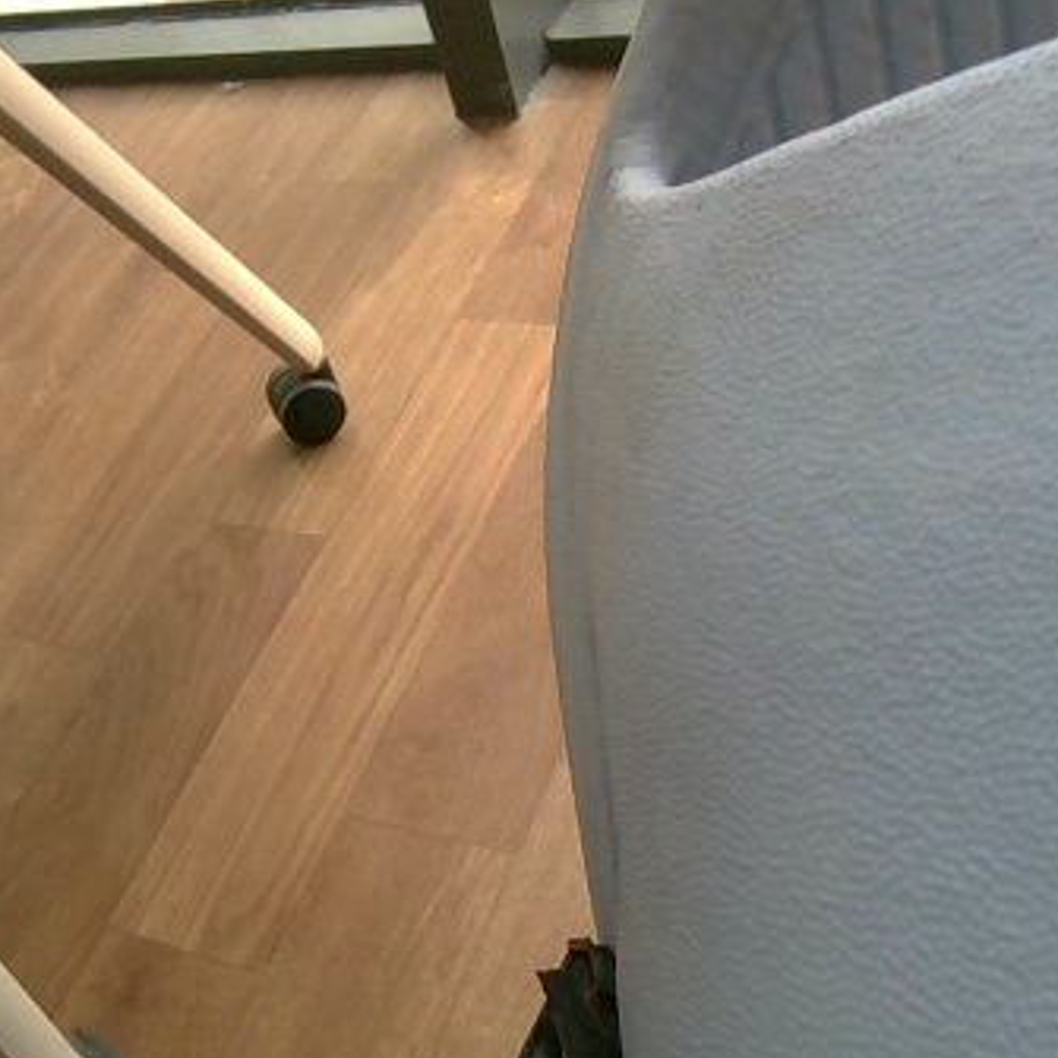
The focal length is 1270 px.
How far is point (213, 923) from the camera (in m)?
0.715
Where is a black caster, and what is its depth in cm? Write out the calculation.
Location: (311, 405)
Opposite edges: (292, 371), (327, 442)
Size in pixels = √((327 - 292)² + (442 - 371)²) = 79 px
Actual size ≈ 5.7 cm
Distance from the camera = focal length × actual size / size in pixels = 1270 × 5.7 / 79 = 91.6 cm
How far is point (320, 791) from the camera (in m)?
0.747
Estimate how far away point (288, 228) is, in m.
1.144
